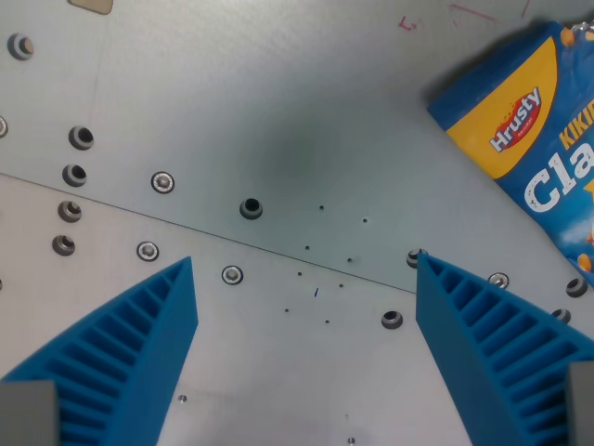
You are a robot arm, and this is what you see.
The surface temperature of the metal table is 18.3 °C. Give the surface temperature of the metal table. 18.3 °C
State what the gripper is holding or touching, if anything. Nothing
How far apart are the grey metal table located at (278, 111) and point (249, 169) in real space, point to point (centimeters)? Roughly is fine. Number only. 5
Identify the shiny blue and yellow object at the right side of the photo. It is a Hrusty snack bag.
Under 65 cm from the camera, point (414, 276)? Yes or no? Yes
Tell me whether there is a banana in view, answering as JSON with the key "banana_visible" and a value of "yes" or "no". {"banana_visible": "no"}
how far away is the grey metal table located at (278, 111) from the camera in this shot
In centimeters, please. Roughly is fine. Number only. 41
